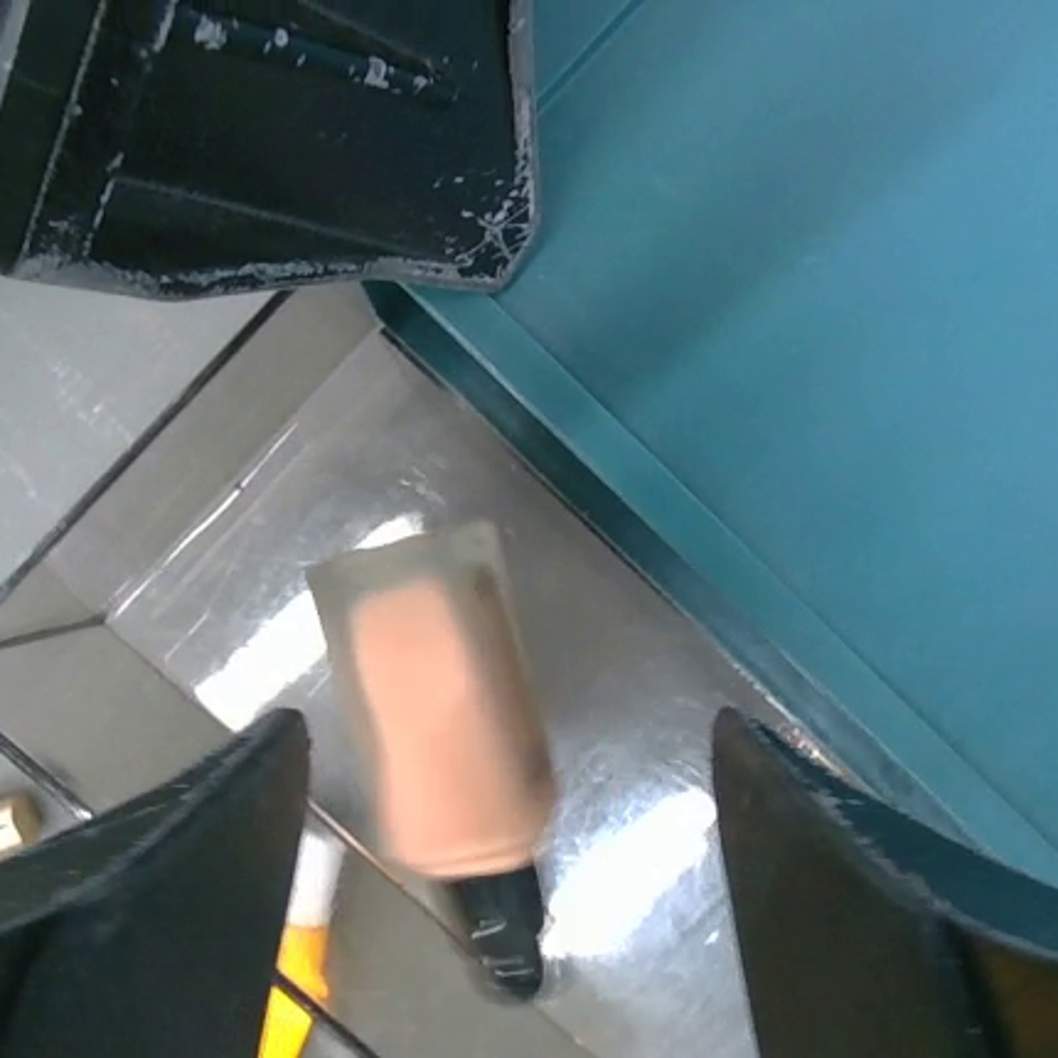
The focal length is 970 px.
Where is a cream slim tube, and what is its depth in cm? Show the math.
Location: (417, 621)
Endpoints: (398, 541), (512, 995)
Size in the image = sqrt((512 - 398)^2 + (995 - 541)^2) = 468 px
Real size ≈ 10.5 cm
Distance from the camera = focal length * real size / size in the image = 970 * 10.5 / 468 = 21.8 cm
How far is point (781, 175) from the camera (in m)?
0.153
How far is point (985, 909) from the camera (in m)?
0.076
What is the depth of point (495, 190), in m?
0.129
